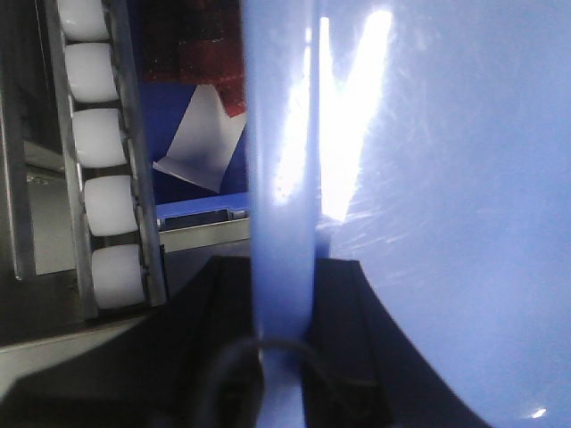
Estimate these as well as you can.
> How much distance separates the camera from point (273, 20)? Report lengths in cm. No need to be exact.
7 centimeters.
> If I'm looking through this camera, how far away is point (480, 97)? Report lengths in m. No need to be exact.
0.14 meters.
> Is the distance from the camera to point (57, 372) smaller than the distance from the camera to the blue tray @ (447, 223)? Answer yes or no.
Yes.
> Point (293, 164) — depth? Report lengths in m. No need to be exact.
0.08 meters.
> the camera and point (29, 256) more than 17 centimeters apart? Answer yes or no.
Yes.
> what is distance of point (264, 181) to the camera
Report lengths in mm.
82 millimeters.
